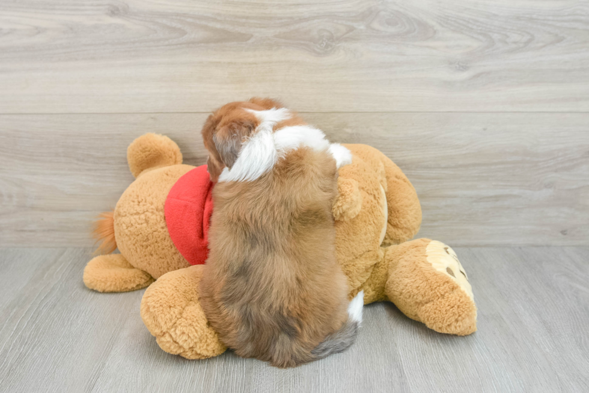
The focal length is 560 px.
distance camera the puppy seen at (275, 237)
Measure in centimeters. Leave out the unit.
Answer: 52.9
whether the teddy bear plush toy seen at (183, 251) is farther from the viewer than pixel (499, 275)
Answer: No.
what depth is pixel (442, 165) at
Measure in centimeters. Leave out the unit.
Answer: 72.3
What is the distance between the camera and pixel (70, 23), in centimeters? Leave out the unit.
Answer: 66.5
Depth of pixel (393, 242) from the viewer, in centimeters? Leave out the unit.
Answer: 66.1
